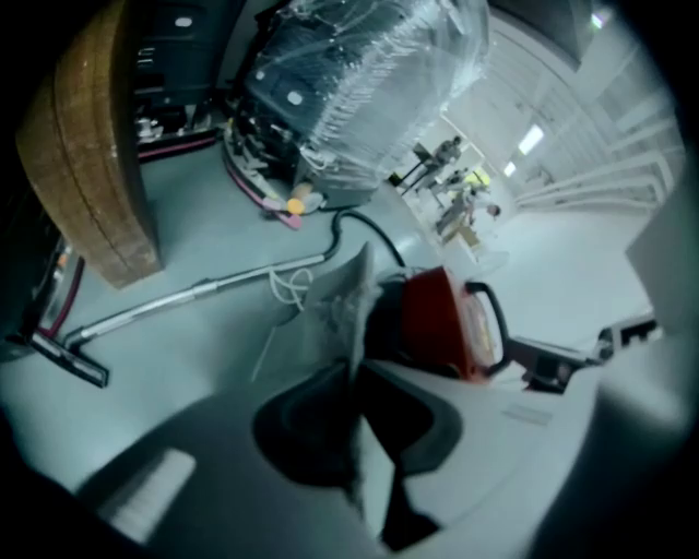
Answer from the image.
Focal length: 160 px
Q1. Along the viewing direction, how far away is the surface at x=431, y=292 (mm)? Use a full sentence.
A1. The depth of the surface at x=431, y=292 is 167 mm.

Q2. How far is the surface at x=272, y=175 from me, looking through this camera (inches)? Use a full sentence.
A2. From where the picture was taken, the surface at x=272, y=175 is about 24 in away.

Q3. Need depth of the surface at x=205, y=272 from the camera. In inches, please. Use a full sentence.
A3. The range from the camera to the surface at x=205, y=272 is 15 in.

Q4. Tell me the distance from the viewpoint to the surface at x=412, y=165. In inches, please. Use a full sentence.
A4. From where the picture was taken, the surface at x=412, y=165 is about 60 in away.

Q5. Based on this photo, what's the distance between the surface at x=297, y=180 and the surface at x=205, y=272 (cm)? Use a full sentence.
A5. As the crow flies, the surface at x=297, y=180 to the surface at x=205, y=272 is 46 cm.

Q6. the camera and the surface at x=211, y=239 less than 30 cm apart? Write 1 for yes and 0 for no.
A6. 0

